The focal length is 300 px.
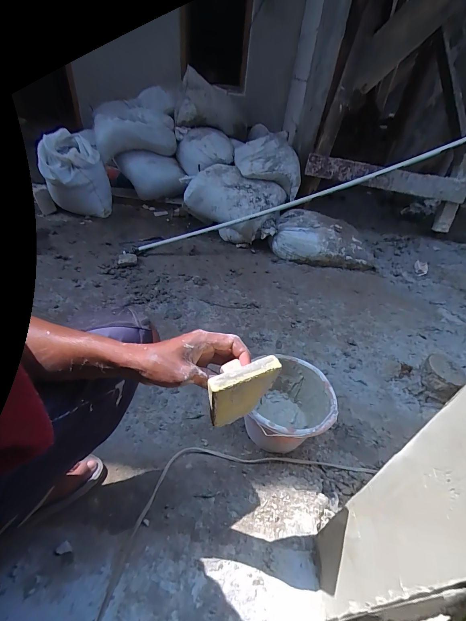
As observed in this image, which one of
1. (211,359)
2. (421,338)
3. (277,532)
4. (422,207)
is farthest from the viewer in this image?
(422,207)

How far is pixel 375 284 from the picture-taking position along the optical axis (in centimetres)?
137.3

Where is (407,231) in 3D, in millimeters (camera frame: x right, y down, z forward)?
(1004, -453, 1715)

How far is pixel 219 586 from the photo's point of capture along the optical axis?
0.51m

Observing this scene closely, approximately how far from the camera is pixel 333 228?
57.79 inches

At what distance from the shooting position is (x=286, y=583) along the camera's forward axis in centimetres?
51.8

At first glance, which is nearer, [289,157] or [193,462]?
[193,462]

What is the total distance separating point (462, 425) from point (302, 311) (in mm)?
956

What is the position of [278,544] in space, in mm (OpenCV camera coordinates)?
(85, 441, 562)

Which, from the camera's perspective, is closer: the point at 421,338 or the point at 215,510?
the point at 215,510

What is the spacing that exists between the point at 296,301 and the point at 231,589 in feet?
3.12

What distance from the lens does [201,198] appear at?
4.912 feet

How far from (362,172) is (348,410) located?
1.21 metres

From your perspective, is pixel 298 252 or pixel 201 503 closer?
pixel 201 503

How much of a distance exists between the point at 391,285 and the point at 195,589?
4.401 ft

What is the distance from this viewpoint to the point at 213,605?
0.49m

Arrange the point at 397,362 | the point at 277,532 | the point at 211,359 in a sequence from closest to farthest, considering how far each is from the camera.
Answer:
the point at 211,359, the point at 277,532, the point at 397,362

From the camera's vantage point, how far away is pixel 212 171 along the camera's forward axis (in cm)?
155.8

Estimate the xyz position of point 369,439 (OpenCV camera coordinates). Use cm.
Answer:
(38.1, 36.0, 82.9)

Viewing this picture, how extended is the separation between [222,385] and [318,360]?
0.76 metres

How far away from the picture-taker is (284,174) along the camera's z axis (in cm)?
149.6

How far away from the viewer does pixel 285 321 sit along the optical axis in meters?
1.16

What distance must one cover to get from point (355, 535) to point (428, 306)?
1.15 metres
